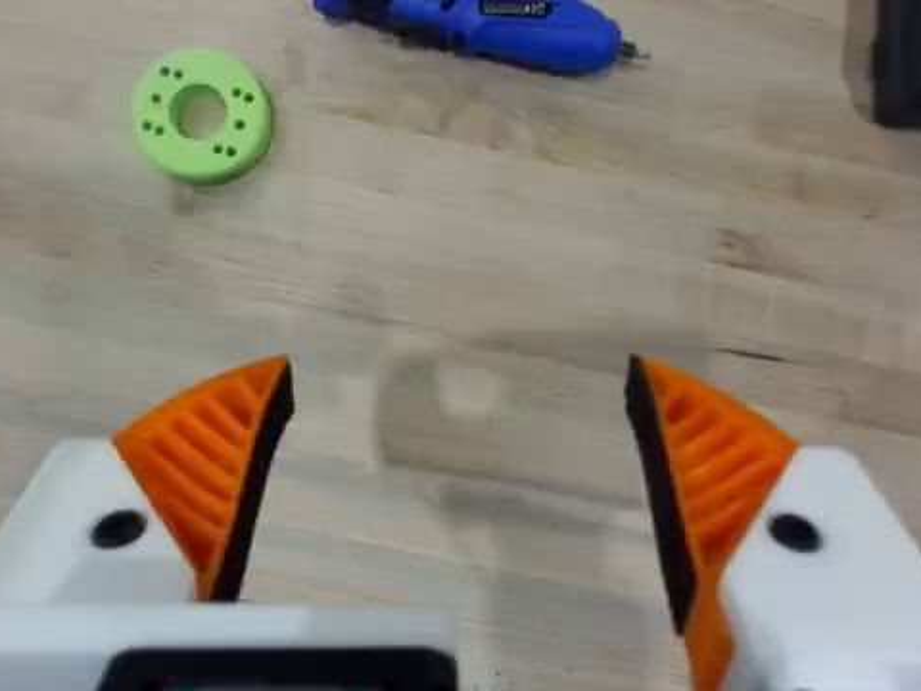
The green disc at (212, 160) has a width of 9.0cm.
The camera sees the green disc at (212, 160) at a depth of 46.3cm.
